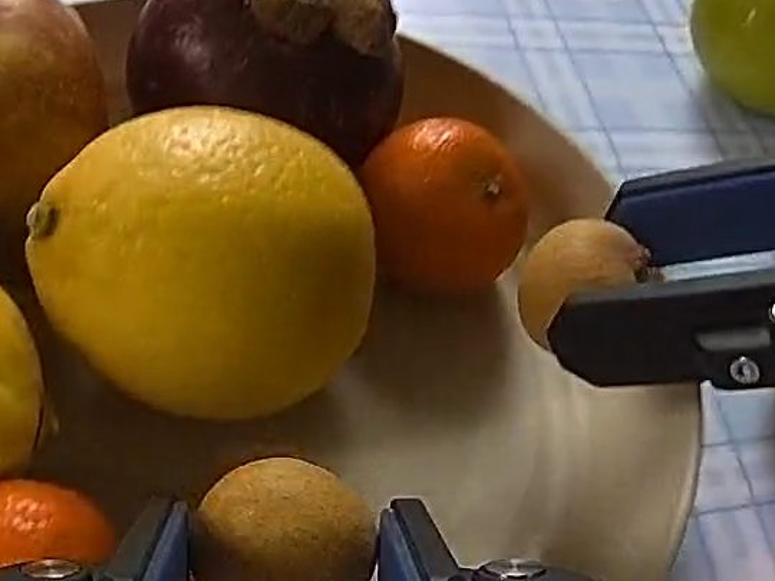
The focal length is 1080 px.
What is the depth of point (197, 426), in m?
0.207
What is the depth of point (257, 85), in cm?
21.4
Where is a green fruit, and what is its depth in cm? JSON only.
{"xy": [767, 32], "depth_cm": 27.4}
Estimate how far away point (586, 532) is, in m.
0.192
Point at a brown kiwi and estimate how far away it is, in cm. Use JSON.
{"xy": [282, 541], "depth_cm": 14.1}
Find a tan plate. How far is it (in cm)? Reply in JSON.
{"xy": [530, 445], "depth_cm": 21.2}
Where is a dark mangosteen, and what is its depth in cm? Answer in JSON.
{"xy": [264, 43], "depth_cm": 21.3}
